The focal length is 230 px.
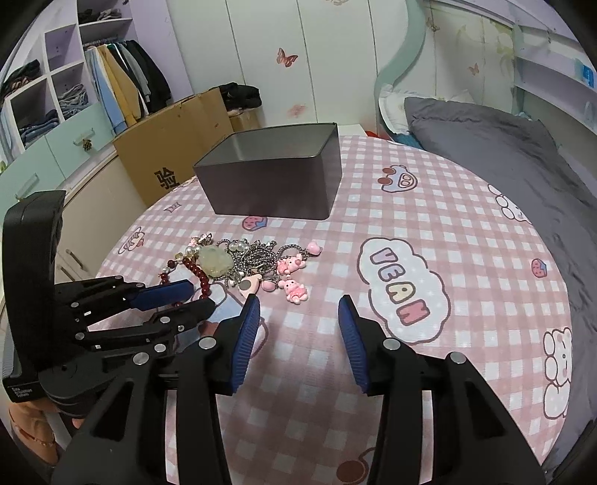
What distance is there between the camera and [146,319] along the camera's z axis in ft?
0.562

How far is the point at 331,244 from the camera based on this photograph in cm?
19.7

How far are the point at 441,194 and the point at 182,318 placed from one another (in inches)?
10.76

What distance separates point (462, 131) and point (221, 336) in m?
1.156

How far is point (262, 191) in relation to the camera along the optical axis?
0.713ft

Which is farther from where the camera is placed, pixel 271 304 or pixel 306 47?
pixel 306 47

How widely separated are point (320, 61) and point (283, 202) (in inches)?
50.27

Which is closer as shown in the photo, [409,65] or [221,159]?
[221,159]

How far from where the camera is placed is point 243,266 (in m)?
0.194

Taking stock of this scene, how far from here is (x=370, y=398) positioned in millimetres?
106

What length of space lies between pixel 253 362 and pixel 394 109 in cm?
133.6

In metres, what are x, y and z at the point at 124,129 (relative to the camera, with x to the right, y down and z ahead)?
(-0.842, -0.551, 0.784)

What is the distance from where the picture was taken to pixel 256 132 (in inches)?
10.17

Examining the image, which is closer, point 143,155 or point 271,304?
point 271,304

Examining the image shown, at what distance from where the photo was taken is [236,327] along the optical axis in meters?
0.088

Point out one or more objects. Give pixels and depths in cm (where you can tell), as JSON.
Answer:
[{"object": "red bracelet", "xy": [201, 277]}, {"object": "grey bed", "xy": [504, 157]}, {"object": "tin", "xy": [276, 179], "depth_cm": 20.1}]

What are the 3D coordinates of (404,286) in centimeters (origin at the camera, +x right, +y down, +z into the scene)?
(7.8, 3.2, 15.4)

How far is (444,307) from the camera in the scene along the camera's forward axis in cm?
13.3
